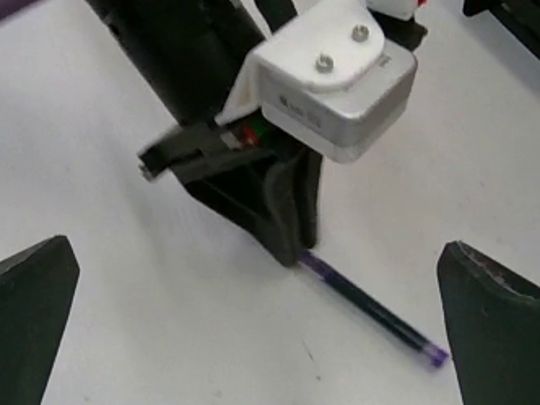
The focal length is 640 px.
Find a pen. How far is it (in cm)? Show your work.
Pixel: (387, 319)
Edges: (301, 257), (444, 362)
Apparent size = √((444 − 301)² + (362 − 257)²) = 177 px
Actual size ≈ 9.5 cm
Depth = focal length × actual size / apparent size = 640 × 9.5 / 177 = 34.4 cm
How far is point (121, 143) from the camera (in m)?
0.426
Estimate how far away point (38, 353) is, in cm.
13.0
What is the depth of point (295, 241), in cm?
33.9
